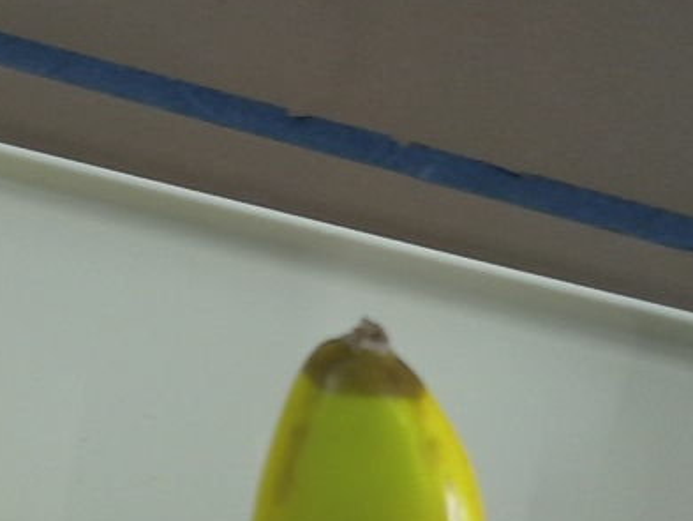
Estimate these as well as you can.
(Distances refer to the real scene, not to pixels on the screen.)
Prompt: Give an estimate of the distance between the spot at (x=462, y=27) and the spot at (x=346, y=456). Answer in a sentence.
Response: The estimated distance from the spot at (x=346, y=456) to the spot at (x=462, y=27) is 12.6 cm.

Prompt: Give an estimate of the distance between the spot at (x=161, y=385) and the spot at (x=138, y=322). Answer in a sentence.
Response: The estimated distance from the spot at (x=138, y=322) to the spot at (x=161, y=385) is 1.8 cm.

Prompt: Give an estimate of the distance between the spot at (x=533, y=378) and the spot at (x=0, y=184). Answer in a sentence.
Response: The estimated distance from the spot at (x=0, y=184) to the spot at (x=533, y=378) is 15.1 cm.

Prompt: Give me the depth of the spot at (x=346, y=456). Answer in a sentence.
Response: In camera coordinates, the spot at (x=346, y=456) has a depth of 14.9 cm.

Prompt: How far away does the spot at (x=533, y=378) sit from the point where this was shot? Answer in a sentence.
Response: In this image, the depth of the spot at (x=533, y=378) is roughly 20.9 cm.

